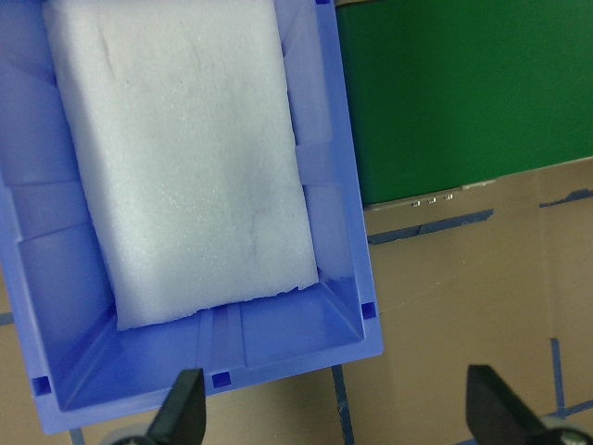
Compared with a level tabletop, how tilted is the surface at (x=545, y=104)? ~2 degrees.
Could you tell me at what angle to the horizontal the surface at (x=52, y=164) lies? ~87 degrees.
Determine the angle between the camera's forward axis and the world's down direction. ~12 degrees.
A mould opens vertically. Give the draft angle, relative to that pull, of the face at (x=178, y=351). ~3 degrees.
